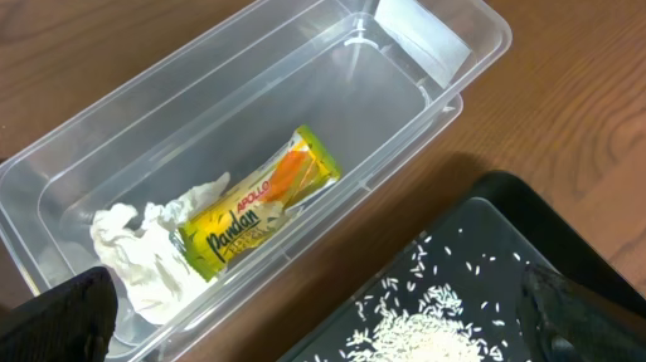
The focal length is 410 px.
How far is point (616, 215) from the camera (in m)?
0.340
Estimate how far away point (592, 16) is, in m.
0.419
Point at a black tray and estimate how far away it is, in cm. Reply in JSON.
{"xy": [501, 224], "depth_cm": 32.5}
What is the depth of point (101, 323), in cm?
9.0
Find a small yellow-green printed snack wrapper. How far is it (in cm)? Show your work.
Position in the image: (243, 219)
Opposite edges: (189, 262), (324, 149)
Size in the image = √((324 - 189)² + (262 - 149)²) = 176 px
Actual size ≈ 13.2 cm
Depth = focal length × actual size / size in the image = 410 × 13.2 / 176 = 30.8 cm
